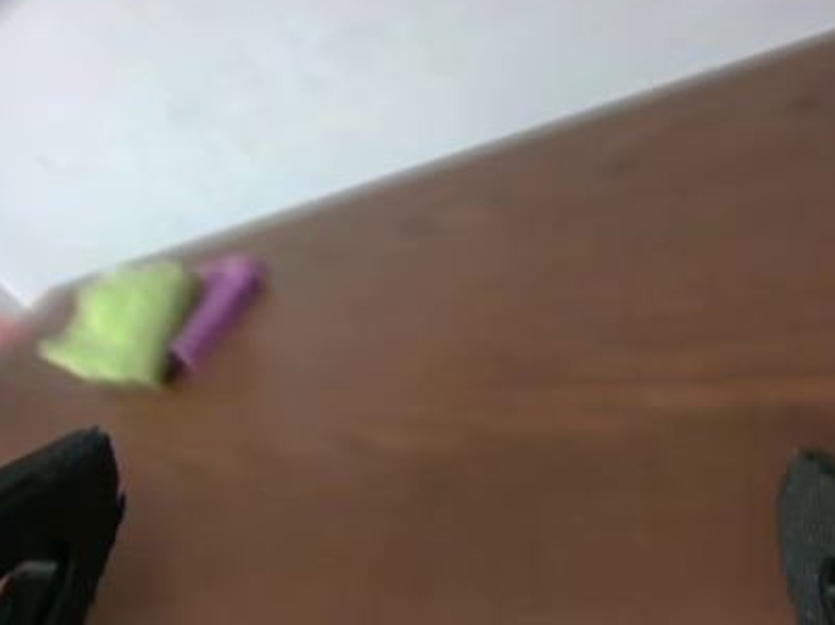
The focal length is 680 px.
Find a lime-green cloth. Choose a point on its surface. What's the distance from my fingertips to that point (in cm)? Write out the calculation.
Where the fingertips would meet: pixel (443, 494), depth: about 9.5 cm
Lime-green cloth: pixel (108, 349), depth: about 61.9 cm
Ahead = object depth - fingertip depth = 61.9 - 9.5 = 52.4 cm
Right of the fingertips: about -30.7 cm
Down from the fingertips: about 6.1 cm
Distance = sqrt(ahead^2 + right^2 + down^2) = sqrt(52.4^2 + (-30.7)^2 + 6.1^2) = 61.0 cm
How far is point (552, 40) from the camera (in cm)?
61.8
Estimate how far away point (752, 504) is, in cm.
27.8
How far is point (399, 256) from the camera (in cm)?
58.5
